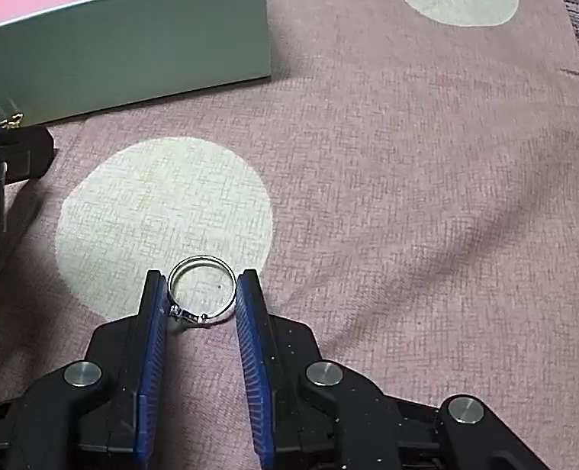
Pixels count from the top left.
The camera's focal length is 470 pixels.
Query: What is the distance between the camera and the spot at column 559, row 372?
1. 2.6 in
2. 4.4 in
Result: 2. 4.4 in
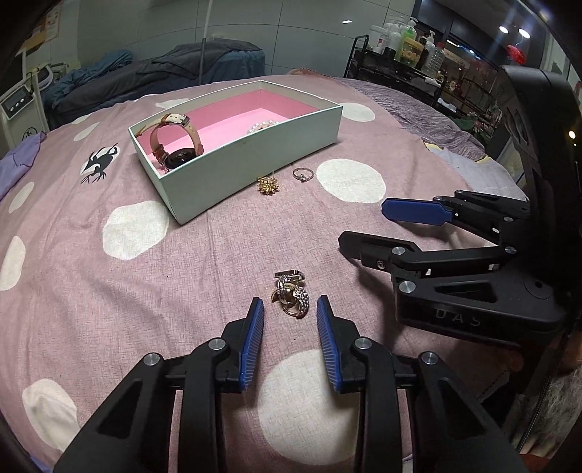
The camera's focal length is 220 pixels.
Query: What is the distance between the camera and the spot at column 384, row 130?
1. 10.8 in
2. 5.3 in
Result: 1. 10.8 in
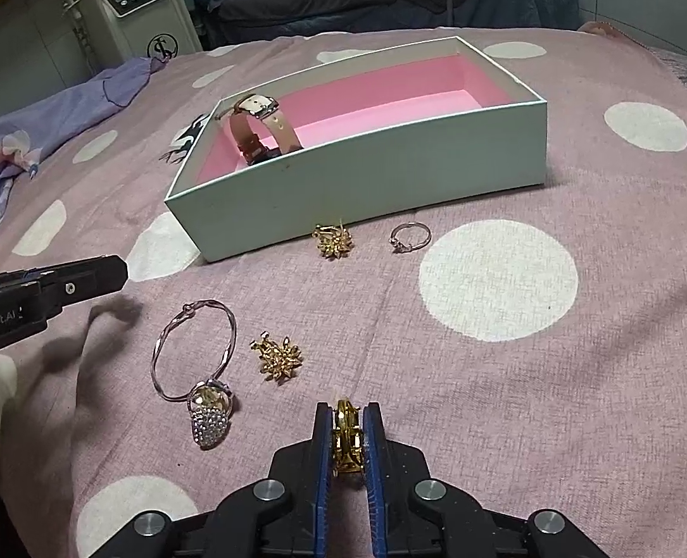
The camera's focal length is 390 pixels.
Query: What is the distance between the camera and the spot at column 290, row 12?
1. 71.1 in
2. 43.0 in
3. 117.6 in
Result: 2. 43.0 in
